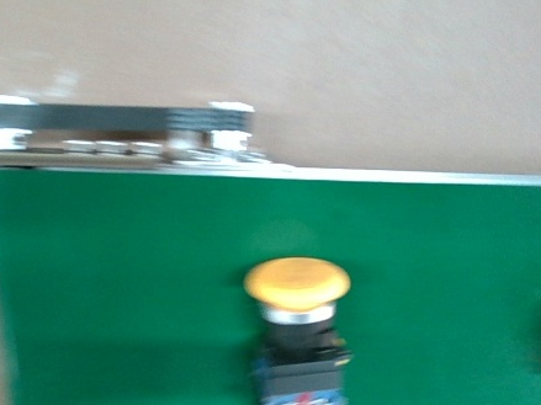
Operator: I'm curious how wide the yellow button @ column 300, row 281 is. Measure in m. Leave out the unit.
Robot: 0.025
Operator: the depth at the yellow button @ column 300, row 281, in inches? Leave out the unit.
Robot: 8.1
